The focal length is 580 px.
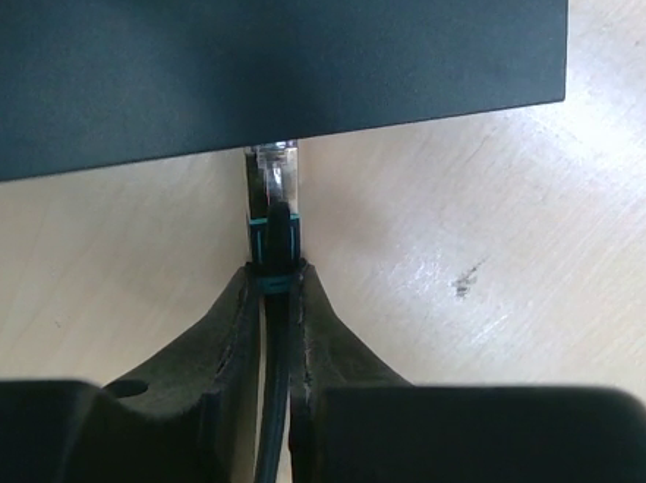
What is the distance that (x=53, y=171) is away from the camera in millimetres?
107

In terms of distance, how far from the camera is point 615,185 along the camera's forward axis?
0.475 feet

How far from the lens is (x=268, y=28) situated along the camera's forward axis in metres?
0.095

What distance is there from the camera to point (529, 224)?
0.487 ft

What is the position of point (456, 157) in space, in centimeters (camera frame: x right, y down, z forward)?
(3.2, -2.0, 13.9)

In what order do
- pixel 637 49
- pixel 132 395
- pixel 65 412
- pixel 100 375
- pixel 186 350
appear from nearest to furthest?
pixel 65 412, pixel 132 395, pixel 186 350, pixel 637 49, pixel 100 375

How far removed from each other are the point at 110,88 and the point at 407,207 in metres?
0.076

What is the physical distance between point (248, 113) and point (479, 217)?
7.1 centimetres

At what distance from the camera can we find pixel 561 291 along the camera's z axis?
0.518 feet

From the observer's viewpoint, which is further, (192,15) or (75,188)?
(75,188)

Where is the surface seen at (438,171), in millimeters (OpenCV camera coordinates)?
(28, -17, 141)

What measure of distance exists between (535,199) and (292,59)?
78 mm

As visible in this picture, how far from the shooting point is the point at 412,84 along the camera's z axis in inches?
3.92

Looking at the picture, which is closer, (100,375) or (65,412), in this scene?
(65,412)

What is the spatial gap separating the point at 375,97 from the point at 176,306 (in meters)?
0.083

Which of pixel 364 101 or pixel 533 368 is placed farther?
pixel 533 368

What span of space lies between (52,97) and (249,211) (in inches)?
1.94

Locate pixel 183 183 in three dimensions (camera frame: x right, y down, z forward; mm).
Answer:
(-34, -14, 139)

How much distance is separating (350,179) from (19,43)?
0.077m

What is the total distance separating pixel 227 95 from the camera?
0.100 metres

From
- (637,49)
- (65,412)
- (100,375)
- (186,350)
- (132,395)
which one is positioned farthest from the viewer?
(100,375)

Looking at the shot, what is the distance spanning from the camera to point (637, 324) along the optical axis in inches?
6.44

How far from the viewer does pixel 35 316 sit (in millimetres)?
153
